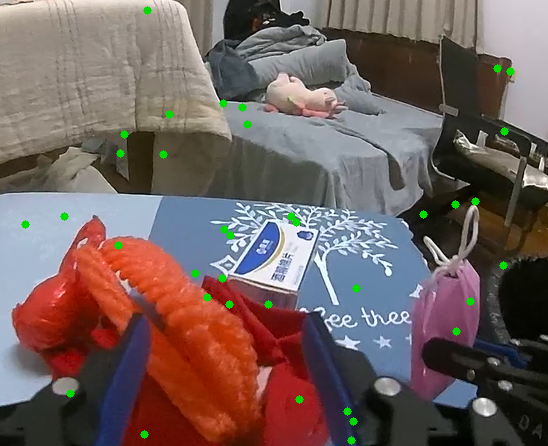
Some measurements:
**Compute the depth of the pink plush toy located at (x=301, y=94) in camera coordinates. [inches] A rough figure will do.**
49 in

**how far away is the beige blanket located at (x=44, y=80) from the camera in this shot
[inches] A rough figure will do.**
18 in

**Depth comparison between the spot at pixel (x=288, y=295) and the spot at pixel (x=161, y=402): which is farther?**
the spot at pixel (x=288, y=295)

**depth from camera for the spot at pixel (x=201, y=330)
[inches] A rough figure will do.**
5 in

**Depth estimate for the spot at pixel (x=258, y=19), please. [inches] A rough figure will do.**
107 in

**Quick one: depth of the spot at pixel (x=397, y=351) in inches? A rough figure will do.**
10 in

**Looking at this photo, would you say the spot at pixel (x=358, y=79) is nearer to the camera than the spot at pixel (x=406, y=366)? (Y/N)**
N

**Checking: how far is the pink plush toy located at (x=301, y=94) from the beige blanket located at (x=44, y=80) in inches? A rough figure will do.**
38 in

